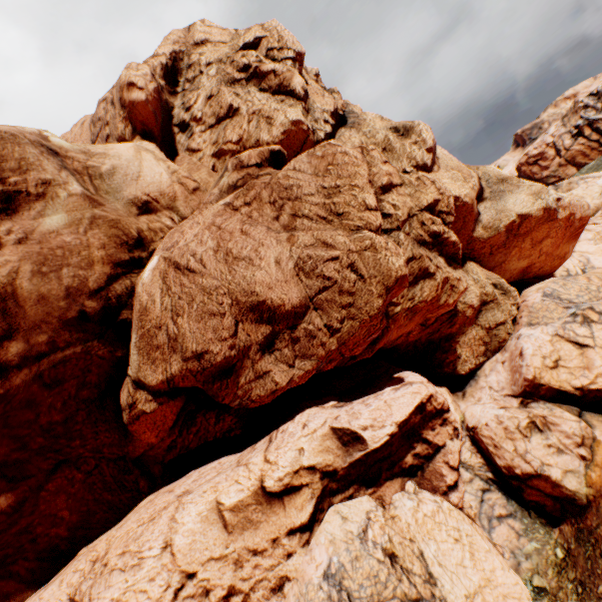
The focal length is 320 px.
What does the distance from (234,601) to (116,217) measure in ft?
41.7

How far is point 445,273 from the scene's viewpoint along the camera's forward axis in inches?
524

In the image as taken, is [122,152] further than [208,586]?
Yes

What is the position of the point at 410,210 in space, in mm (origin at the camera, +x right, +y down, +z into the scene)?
(4490, -3708, 12865)

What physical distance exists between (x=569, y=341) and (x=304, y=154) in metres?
13.4

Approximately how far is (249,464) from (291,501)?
171cm

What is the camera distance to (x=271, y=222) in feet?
38.6

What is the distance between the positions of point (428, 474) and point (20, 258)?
16.0m

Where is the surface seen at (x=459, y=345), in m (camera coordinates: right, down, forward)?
(8.11, 2.29, 16.14)

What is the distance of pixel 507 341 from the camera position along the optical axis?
1594cm

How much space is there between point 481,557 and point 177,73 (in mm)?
26719

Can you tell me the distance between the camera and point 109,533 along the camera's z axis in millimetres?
10665

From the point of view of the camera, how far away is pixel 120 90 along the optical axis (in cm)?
1497

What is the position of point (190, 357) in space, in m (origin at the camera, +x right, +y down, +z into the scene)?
(-3.59, 1.85, 10.52)

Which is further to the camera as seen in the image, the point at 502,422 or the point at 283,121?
the point at 283,121

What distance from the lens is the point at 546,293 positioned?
49.6ft

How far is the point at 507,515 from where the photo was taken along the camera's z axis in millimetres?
12715

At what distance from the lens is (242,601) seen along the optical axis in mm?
8984

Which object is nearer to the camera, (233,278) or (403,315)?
(233,278)

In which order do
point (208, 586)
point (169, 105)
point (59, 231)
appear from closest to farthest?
point (208, 586) → point (59, 231) → point (169, 105)

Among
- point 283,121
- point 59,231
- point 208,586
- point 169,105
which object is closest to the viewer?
point 208,586

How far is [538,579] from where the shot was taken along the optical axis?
10989 mm

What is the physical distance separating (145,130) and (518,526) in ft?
78.9
